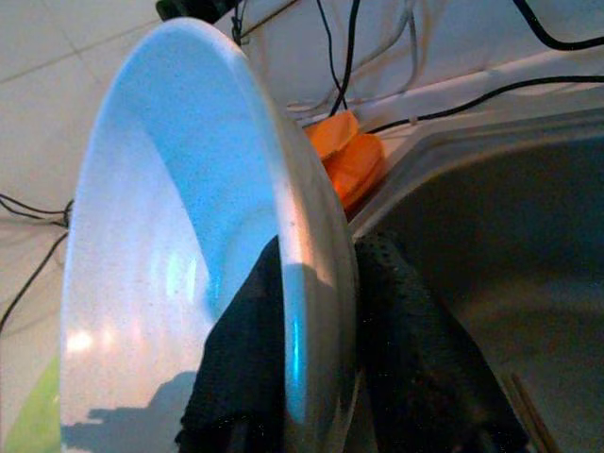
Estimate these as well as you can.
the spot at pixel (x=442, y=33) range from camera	41.6 cm.
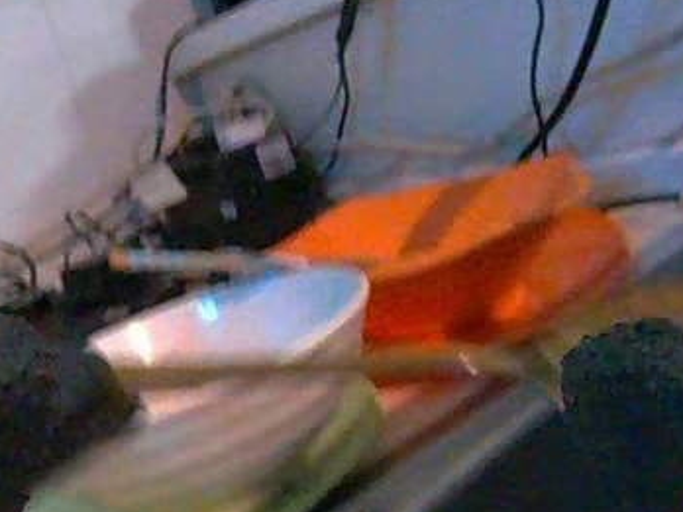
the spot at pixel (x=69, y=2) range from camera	88.2 cm.
